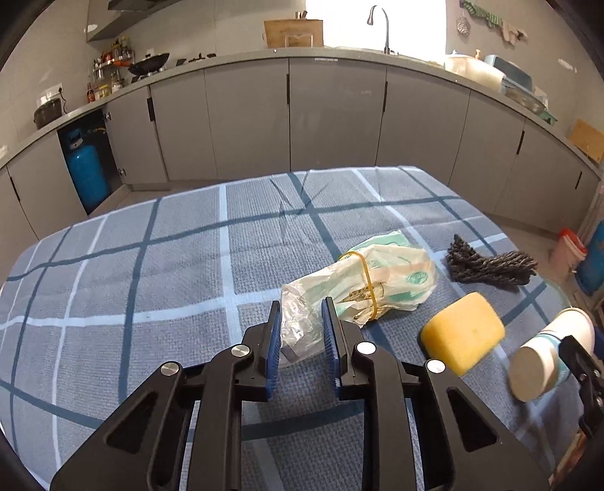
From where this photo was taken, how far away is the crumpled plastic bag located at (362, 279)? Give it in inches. 6.0 in
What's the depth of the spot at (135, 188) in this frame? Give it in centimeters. 137.6 cm
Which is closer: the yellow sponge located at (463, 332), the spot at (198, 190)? The yellow sponge located at (463, 332)
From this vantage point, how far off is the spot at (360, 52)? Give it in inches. 27.2 in
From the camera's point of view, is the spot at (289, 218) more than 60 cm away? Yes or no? No
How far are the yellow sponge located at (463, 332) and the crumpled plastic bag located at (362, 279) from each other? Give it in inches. 3.4 in
